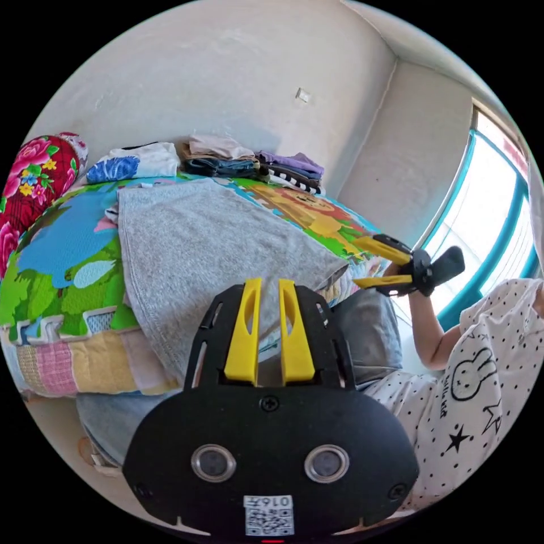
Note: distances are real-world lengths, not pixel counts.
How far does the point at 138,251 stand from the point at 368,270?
0.547 meters

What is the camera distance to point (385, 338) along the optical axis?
1.268ft

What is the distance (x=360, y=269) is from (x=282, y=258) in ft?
0.907

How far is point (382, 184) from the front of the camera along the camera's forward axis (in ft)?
4.182

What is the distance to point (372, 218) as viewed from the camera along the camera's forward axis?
146.2cm

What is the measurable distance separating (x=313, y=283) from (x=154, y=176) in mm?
645

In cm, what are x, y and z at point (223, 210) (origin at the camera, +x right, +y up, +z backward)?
(-10.6, 14.2, -31.1)

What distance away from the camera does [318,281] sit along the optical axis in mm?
217

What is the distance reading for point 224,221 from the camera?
0.273 metres

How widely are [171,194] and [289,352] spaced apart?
0.390 metres

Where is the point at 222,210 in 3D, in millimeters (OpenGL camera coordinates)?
(-107, 142, -310)

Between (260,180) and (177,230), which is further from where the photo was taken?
(260,180)

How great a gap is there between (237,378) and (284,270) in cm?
17.1

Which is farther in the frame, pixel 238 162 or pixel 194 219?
pixel 238 162

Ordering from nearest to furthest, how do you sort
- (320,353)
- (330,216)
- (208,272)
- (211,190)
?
(320,353)
(208,272)
(211,190)
(330,216)

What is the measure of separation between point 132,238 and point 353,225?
68.8cm

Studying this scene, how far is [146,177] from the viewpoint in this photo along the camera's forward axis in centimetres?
40.0

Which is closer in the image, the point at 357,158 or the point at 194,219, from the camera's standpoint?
the point at 194,219

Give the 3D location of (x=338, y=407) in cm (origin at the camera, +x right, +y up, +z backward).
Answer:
(2.3, -4.6, -4.2)

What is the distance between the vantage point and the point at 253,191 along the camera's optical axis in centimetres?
51.7

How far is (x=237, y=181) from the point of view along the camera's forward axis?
1.953 ft

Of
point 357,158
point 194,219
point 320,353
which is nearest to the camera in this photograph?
point 320,353

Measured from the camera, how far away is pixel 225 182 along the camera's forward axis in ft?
1.777
